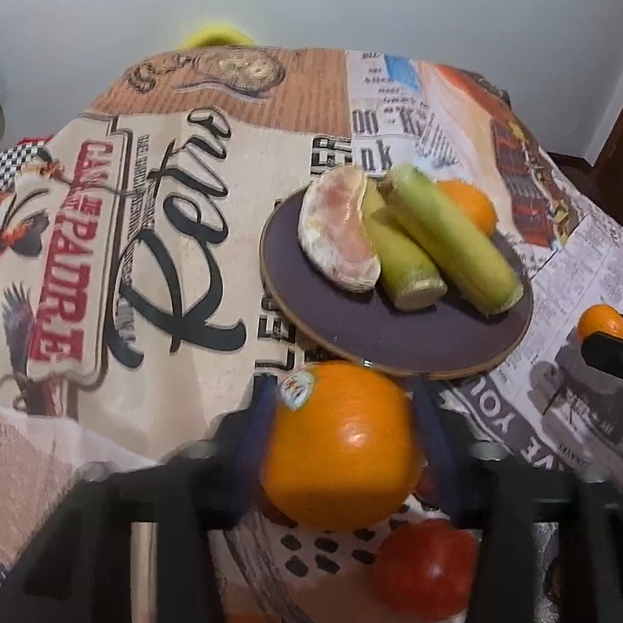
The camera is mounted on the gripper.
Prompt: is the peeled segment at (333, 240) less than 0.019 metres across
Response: No

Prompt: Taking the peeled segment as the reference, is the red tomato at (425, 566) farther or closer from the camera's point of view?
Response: Closer

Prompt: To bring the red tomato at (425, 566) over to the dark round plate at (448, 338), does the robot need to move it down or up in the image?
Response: Up

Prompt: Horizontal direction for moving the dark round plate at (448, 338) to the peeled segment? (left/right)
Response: Left

